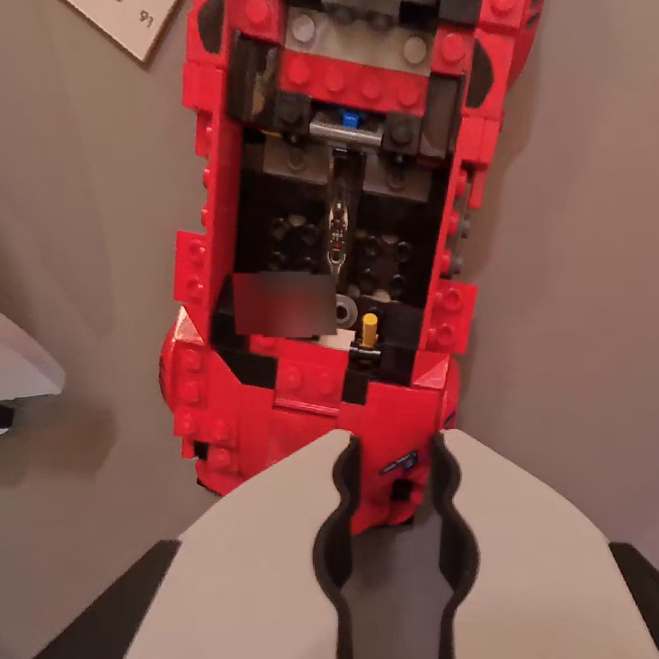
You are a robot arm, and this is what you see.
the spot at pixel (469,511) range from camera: 3.7 inches.
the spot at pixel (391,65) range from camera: 5.9 inches.
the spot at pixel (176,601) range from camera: 3.1 inches.
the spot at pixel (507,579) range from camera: 3.1 inches.
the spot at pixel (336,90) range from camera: 5.9 inches.
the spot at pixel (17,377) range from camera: 6.0 inches.
